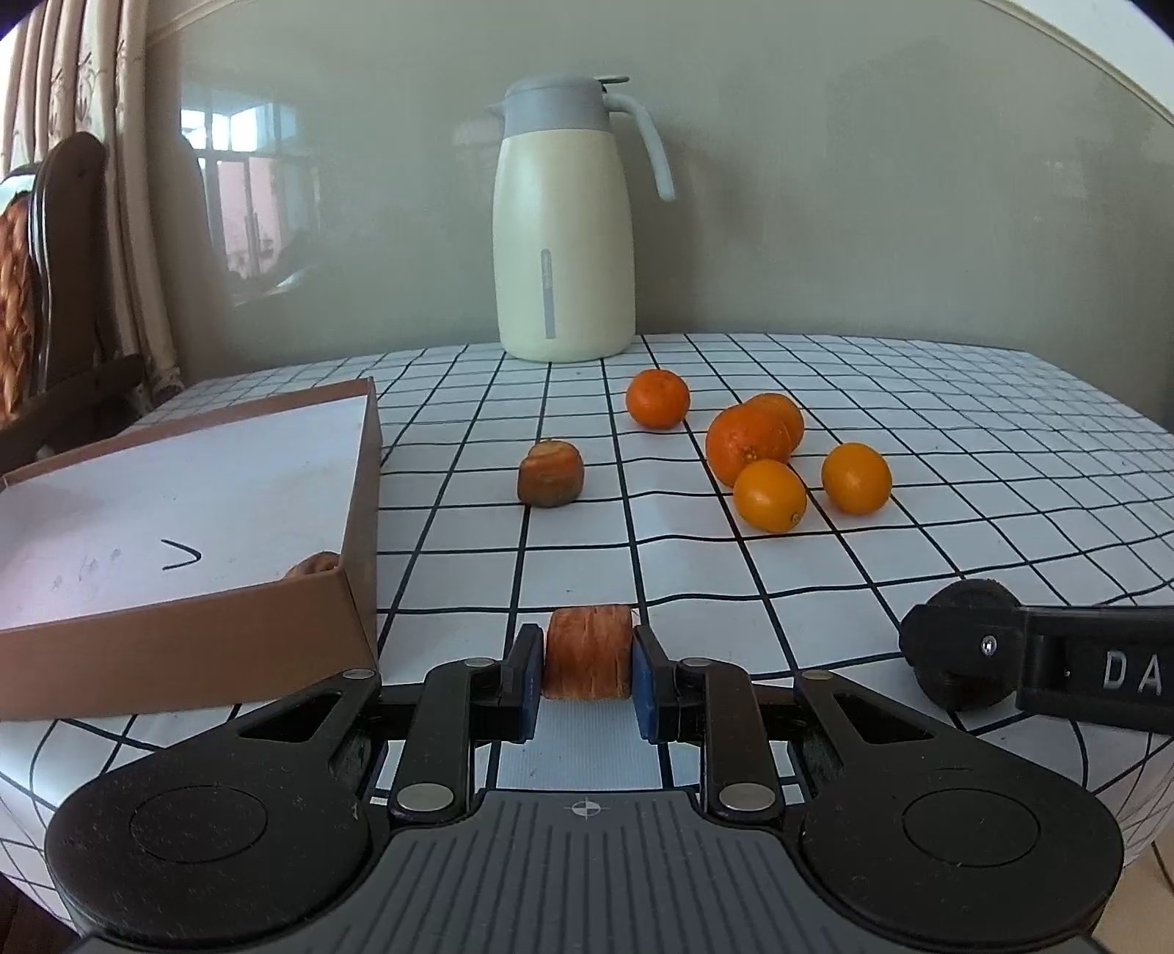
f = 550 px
**Question:** Planning a pinch grasp on the brown withered fruit at x=551, y=475: how wide is it?
[A] 5.2 cm
[B] 3.2 cm
**Answer:** B

**Question:** Of the cream thermos jug at x=563, y=228 and the brown cardboard box at x=184, y=507, which sits deeper in the scene?
[A] the brown cardboard box
[B] the cream thermos jug
**Answer:** B

**Question:** closer to camera: the checked tablecloth at x=954, y=441 or the brown withered fruit at x=551, y=475?
[A] the brown withered fruit
[B] the checked tablecloth
**Answer:** A

